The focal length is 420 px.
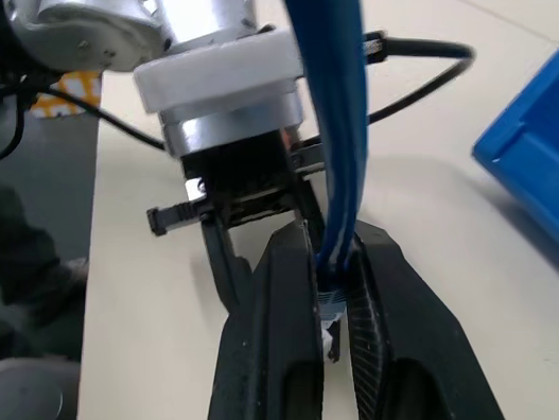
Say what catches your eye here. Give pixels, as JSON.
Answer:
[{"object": "blue cable", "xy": [324, 101]}]

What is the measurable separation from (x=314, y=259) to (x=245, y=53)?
70mm

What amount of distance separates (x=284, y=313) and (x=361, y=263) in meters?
0.02

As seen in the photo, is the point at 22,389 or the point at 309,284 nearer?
the point at 309,284

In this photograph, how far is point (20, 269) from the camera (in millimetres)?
814

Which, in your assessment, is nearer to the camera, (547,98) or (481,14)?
(547,98)

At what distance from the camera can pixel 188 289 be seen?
8.85 inches

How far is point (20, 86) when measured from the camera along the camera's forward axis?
0.764 ft

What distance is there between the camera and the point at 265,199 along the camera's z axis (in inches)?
6.90

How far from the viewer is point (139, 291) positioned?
229mm

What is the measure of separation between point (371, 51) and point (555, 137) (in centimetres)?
11.8

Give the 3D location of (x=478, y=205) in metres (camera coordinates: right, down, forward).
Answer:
(0.112, -0.003, 0.233)

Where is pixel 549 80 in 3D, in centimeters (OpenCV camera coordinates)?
(12.1, -5.8, 18.3)

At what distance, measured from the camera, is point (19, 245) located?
79.2 cm

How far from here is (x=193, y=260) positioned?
0.779ft

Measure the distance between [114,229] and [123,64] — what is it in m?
0.11

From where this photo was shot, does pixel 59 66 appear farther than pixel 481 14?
No

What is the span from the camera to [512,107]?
0.19 meters
